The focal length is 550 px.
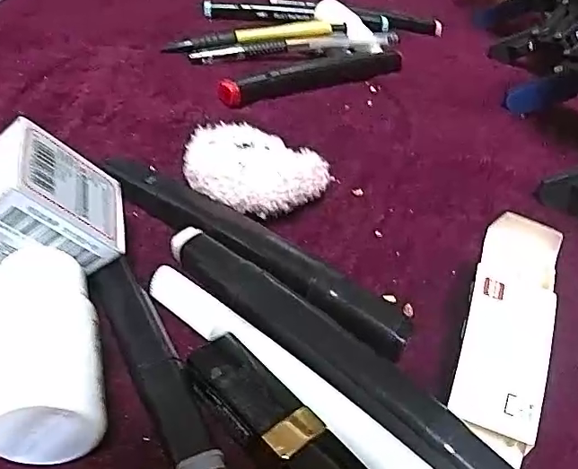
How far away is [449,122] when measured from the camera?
1.068 feet

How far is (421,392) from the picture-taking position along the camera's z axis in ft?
0.502

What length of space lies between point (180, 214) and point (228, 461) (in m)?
0.100

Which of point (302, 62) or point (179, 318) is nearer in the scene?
point (179, 318)

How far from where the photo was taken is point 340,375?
15.7 centimetres

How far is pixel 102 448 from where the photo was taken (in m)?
0.142

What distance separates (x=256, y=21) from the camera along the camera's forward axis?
429 millimetres

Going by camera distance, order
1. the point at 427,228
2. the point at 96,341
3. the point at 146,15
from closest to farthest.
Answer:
the point at 96,341 < the point at 427,228 < the point at 146,15

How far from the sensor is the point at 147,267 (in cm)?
20.0

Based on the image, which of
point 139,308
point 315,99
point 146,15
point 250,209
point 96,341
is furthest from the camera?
point 146,15

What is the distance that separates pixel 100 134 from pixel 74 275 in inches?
5.33

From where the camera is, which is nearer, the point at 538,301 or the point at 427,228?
the point at 538,301

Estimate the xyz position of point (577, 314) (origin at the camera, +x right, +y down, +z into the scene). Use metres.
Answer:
(0.126, 0.025, 0.213)

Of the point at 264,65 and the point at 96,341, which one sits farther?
the point at 264,65

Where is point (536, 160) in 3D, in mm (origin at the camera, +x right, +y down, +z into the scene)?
(149, -51, 307)

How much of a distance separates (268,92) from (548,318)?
0.202 meters

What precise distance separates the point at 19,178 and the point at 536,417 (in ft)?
0.553

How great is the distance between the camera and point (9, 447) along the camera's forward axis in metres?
0.124

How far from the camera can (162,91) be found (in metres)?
0.317

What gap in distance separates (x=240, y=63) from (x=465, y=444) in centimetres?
28.5

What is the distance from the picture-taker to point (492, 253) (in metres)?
0.186

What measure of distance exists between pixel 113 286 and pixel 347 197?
0.119 meters

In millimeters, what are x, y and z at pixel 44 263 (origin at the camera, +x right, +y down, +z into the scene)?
(-74, 7, 157)
